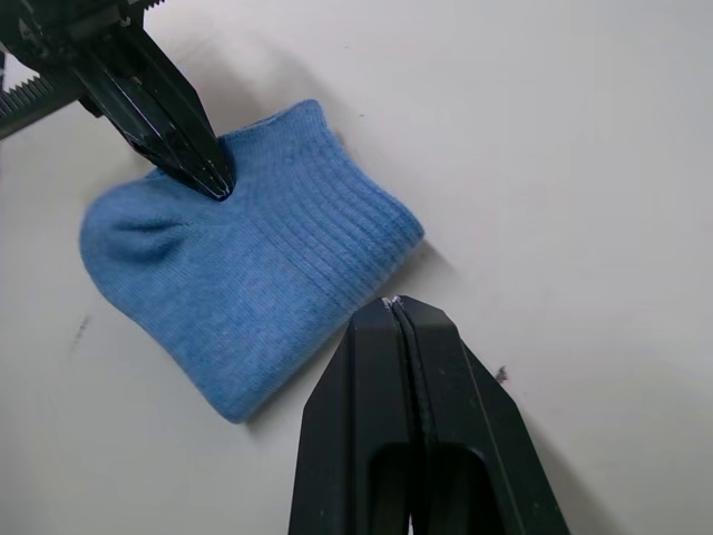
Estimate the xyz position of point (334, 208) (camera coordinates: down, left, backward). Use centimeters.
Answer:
(-1.8, 0.7, -14.1)

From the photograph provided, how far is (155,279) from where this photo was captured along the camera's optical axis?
5.83 inches

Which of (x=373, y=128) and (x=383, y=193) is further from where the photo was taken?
(x=373, y=128)

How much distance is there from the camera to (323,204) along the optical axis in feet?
0.470

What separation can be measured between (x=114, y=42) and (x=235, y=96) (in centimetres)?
6.6

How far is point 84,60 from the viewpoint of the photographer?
156mm

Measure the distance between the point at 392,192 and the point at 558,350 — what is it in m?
0.079

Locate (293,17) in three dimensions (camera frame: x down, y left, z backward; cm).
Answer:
(-13.9, 3.5, -24.3)

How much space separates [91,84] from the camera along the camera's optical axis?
0.515 feet

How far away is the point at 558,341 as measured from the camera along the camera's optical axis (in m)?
0.119

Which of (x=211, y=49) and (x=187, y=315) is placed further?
(x=211, y=49)

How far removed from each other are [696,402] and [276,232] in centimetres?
12.5

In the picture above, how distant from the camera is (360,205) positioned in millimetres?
138

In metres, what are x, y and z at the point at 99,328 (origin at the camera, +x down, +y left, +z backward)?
(0.025, 0.099, -0.167)

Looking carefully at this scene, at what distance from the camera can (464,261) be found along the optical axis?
0.460 feet

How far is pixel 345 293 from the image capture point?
0.130 metres

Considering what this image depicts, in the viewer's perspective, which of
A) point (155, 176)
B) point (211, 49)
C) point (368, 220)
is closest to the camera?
point (368, 220)

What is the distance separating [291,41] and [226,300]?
0.524 ft

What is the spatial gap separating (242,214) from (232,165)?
27mm

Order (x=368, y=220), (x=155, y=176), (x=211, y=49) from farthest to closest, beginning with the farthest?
(x=211, y=49) → (x=155, y=176) → (x=368, y=220)

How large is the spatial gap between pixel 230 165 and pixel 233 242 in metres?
0.038

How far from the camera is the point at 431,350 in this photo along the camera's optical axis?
2.83 inches
